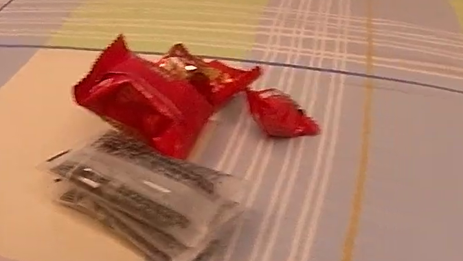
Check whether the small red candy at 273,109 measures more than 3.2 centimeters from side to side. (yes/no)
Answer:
No
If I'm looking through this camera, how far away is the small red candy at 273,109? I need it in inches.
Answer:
About 10 inches
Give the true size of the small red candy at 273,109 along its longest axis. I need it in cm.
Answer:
About 3 centimeters
